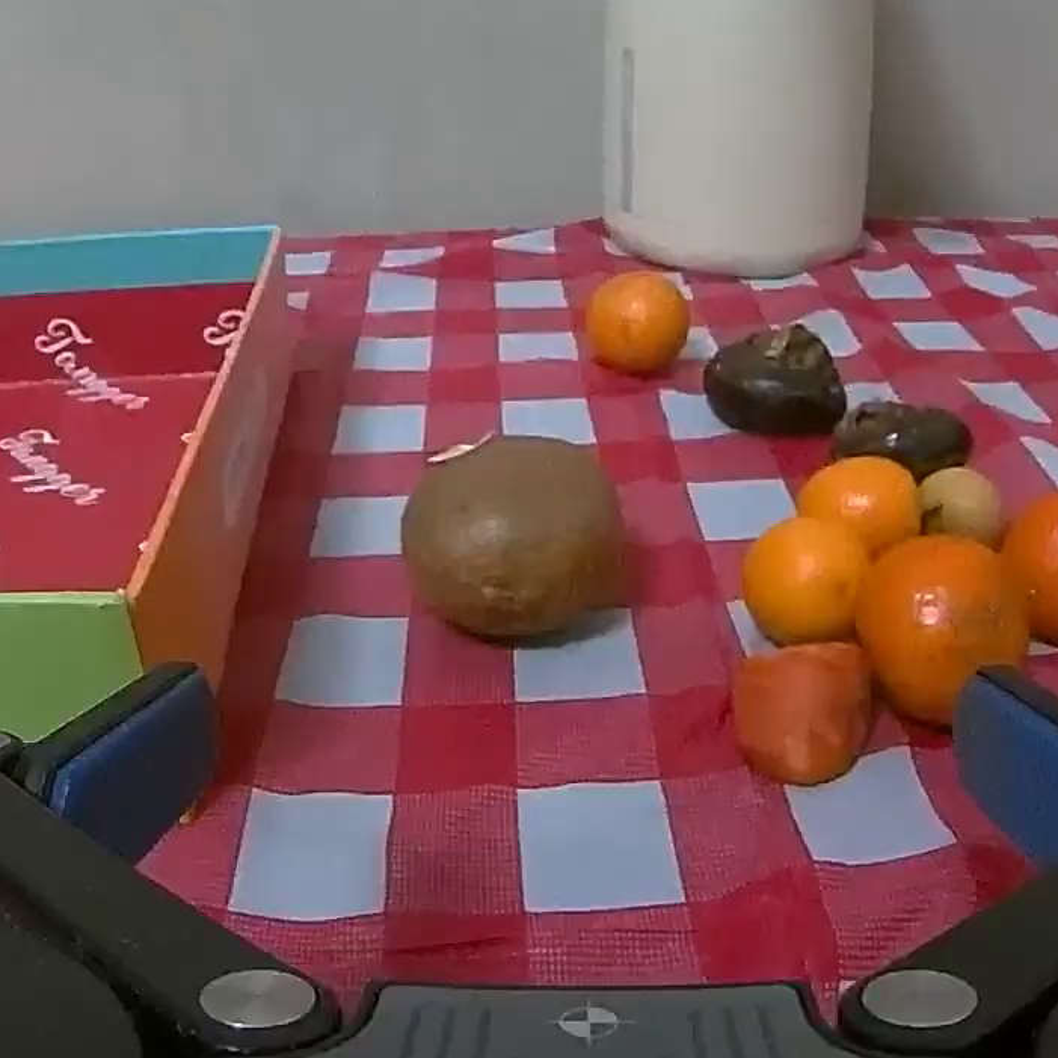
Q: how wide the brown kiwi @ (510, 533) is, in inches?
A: 2.0 in
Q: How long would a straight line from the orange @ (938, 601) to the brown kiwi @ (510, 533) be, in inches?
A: 3.8 in
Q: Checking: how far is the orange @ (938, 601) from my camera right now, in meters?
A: 0.224 m
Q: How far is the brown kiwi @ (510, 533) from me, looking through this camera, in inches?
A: 10.0 in
